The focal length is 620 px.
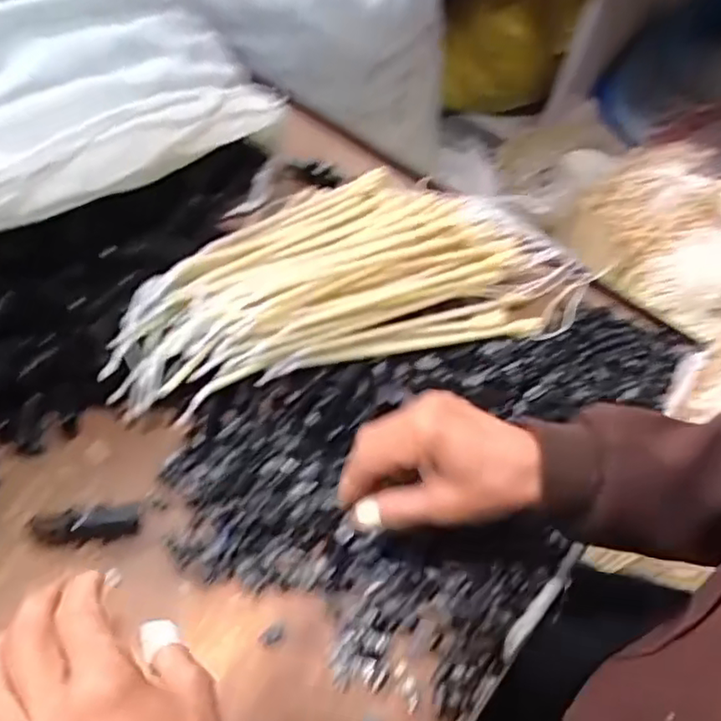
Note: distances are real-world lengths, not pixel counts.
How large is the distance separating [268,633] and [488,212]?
0.388 metres

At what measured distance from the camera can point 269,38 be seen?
32.09 inches

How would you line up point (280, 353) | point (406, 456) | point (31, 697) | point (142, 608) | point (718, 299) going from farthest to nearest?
point (718, 299), point (280, 353), point (142, 608), point (406, 456), point (31, 697)

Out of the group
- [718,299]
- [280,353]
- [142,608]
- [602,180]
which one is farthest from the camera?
[602,180]

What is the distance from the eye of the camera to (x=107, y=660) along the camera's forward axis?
0.828ft

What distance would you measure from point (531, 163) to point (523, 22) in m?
0.316

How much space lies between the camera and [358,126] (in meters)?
0.963

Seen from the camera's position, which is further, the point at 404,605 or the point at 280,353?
the point at 280,353

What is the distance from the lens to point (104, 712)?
241 millimetres

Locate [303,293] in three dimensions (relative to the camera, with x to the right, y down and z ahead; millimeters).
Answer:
(-42, -49, 457)

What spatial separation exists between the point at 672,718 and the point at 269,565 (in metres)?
0.240

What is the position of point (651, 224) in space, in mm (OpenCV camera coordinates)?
(513, -240, 1102)

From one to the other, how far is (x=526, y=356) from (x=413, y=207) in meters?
0.160

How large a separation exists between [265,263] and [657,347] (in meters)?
0.332

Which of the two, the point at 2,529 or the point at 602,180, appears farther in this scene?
the point at 602,180

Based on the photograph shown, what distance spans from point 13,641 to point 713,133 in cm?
178.2

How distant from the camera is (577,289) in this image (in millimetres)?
537

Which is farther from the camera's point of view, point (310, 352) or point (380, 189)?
point (380, 189)

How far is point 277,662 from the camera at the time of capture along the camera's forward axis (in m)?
0.372

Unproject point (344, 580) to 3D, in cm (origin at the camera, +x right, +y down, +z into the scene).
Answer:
(-1.0, 14.0, 39.8)

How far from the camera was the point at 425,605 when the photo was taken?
1.284ft

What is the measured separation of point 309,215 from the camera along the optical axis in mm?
524

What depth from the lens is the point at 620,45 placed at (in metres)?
1.494
